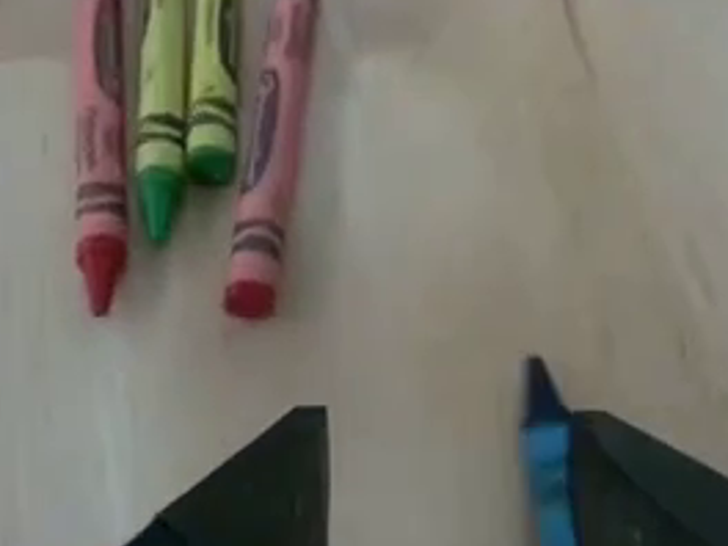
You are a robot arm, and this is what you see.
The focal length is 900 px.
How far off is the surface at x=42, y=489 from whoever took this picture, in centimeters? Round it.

13 cm.

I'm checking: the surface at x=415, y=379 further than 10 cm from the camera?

Yes.

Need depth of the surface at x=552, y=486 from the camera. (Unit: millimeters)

127 mm.

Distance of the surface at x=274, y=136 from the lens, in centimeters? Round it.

16 cm.

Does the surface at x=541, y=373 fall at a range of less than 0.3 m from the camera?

Yes.

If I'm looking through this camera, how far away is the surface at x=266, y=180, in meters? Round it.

0.15 m.

